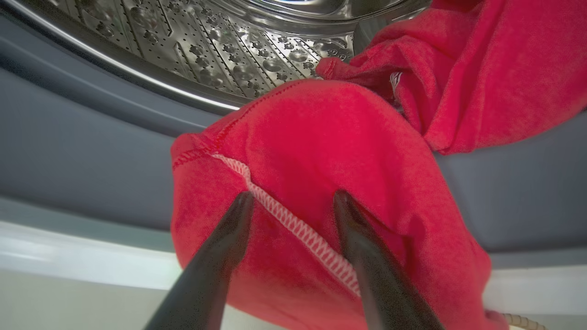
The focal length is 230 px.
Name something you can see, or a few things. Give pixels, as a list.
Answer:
- clothes (330,137)

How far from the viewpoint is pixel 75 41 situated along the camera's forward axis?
4.46 inches

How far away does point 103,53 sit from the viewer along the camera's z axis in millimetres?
123
